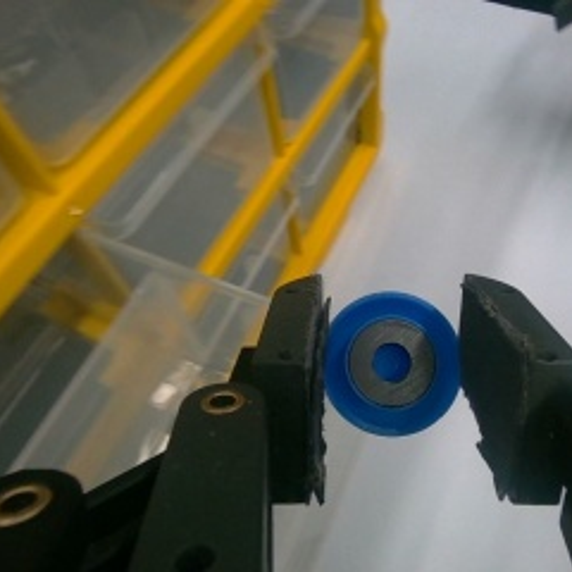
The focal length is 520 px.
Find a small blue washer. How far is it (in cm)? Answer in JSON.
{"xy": [384, 306], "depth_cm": 9.1}
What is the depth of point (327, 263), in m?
0.401
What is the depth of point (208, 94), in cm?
20.3
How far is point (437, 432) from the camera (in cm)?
33.1
